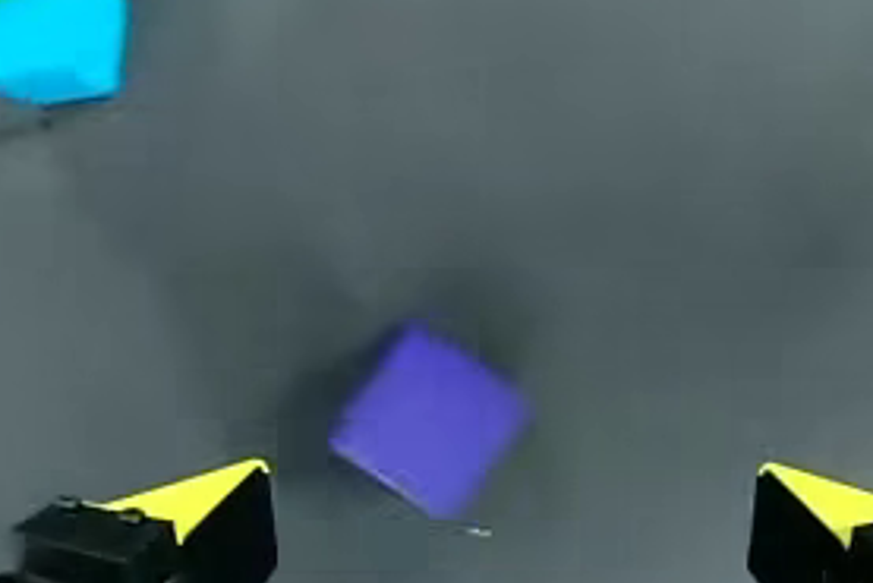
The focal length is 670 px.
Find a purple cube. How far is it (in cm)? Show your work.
Position in the image: (423, 423)
Endpoints: (367, 380), (495, 465)
Span in the image = √((495 − 367)² + (465 − 380)²) = 154 px
Real span ≈ 3.3 cm
Depth = focal length × real span / span in the image = 670 × 3.3 / 154 = 14.4 cm
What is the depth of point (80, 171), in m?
0.160
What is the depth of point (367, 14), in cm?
16.7
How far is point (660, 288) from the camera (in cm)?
16.9
